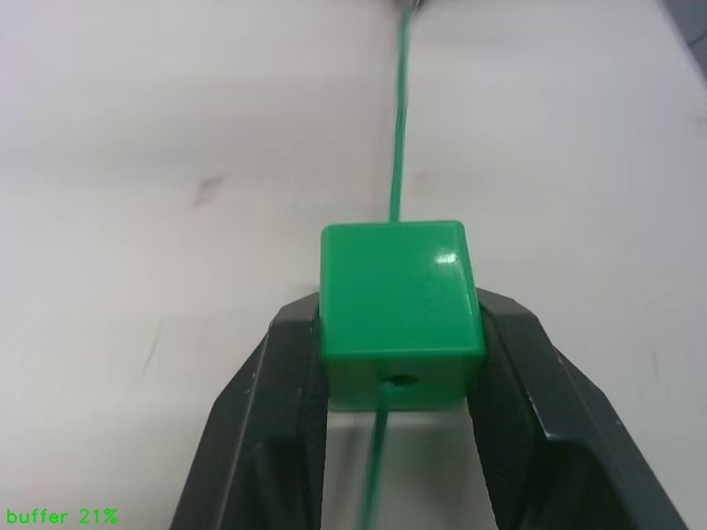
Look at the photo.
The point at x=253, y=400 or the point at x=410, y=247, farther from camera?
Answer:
The point at x=410, y=247 is farther.
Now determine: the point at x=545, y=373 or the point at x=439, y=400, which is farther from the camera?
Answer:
My answer is the point at x=439, y=400.
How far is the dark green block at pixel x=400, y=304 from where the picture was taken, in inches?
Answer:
The camera is 3.0 inches from the dark green block at pixel x=400, y=304.
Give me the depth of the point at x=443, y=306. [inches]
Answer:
Close to 3.0 inches.
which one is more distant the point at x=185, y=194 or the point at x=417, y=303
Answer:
The point at x=185, y=194 sits farther back.
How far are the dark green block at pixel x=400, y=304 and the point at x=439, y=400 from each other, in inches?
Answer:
~1.0 inches
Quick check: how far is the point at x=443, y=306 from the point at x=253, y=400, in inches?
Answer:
Best guess: 1.4 inches.
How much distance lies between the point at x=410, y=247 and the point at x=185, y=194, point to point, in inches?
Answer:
~2.9 inches
